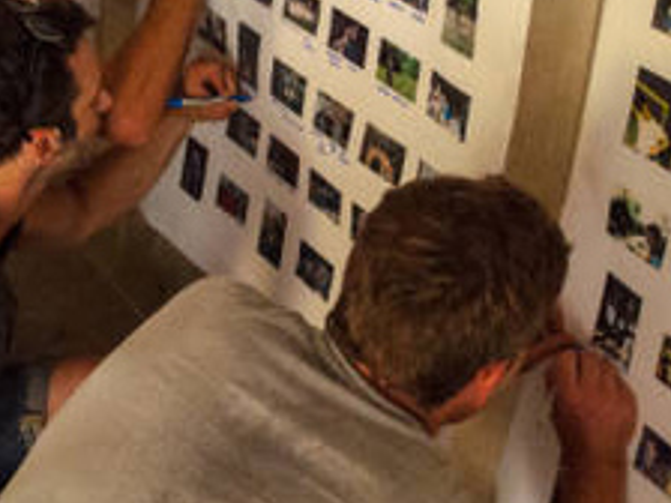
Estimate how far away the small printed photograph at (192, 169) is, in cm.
236.1
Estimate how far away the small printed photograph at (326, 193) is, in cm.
202.0
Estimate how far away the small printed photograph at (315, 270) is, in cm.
209.4
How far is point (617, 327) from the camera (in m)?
1.56
